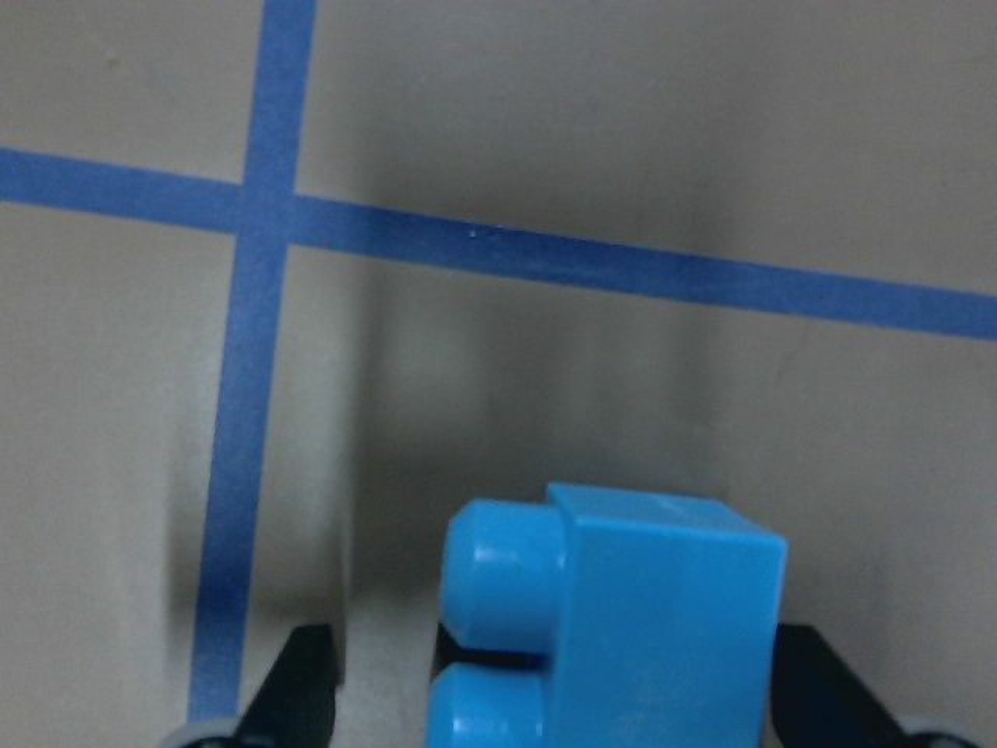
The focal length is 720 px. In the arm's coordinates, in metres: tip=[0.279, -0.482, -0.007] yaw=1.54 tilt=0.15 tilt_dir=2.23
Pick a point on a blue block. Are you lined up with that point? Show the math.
Blue block: at (642, 596)
Spot straight below the gripper: (558, 636)
Error right in the picture ~ 0.007 m
Error up in the picture ~ 0.021 m
Picture right, in the arm's axes = (cos(yaw), sin(yaw)) = (cos(1.54), sin(1.54)) = (0.031, 1.000)
Picture up, in the arm's axes = (-sin(yaw), cos(yaw)) = (-1.000, 0.031)
Move = error right * picture right + error up * picture up = 0.007 * (0.031, 1.000) + 0.021 * (-1.000, 0.031) = (-0.021, 0.008) m
Goal = tip + move = (0.279, -0.482) + (-0.021, 0.008) = (0.258, -0.474) m
Distance to move = sqrt((-0.021)**2 + 0.008**2) = 0.022 m
Lined up (within 0.02 m)? 0.022 >= 0.02, so no
